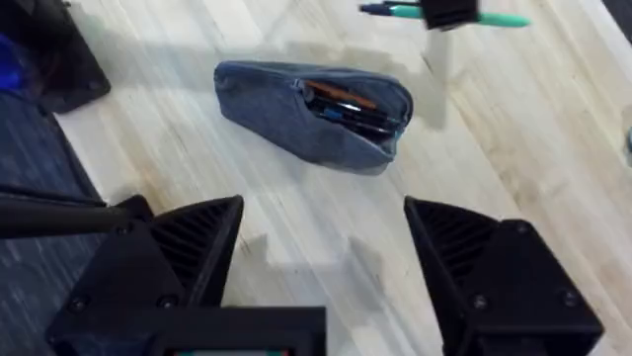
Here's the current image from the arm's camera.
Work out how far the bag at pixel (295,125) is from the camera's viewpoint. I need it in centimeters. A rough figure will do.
41
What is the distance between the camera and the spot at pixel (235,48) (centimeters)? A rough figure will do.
47
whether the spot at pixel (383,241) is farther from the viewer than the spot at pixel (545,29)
no
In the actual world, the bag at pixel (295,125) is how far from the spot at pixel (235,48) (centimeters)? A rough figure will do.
15
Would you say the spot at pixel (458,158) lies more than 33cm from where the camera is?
yes
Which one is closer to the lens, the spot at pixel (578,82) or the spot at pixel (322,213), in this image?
spot at pixel (322,213)
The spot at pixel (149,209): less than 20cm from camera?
no
